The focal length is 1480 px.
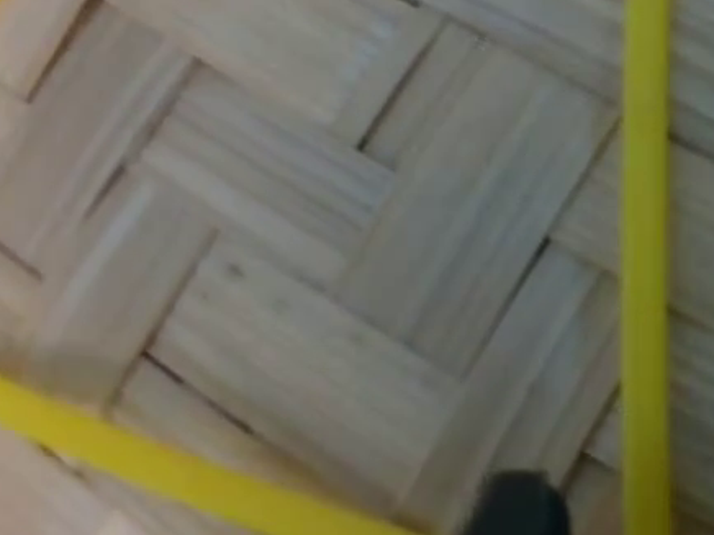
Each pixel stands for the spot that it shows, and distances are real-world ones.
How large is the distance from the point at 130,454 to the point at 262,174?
0.028 m

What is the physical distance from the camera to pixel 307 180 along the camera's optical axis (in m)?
0.143

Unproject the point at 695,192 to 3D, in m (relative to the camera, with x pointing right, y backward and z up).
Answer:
(0.030, -0.128, 0.007)

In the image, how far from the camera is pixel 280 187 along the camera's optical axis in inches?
5.64

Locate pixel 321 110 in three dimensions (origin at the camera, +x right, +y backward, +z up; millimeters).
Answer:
(-3, -144, 15)

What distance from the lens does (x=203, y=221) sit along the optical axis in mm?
145

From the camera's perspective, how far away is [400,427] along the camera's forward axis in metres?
0.132

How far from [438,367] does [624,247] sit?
20 millimetres

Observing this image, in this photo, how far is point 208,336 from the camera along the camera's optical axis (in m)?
0.141

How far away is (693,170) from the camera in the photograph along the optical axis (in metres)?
0.129

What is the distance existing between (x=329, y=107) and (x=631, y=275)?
3.5cm

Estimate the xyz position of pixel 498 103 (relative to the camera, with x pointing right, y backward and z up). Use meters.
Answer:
(0.013, -0.137, 0.015)

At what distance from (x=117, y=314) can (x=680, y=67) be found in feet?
0.189

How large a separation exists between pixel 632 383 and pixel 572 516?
12 millimetres

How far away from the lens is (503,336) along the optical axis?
0.131 metres

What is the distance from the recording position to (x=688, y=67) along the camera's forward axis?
0.133m

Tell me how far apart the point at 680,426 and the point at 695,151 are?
25mm

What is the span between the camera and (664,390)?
12.3 cm
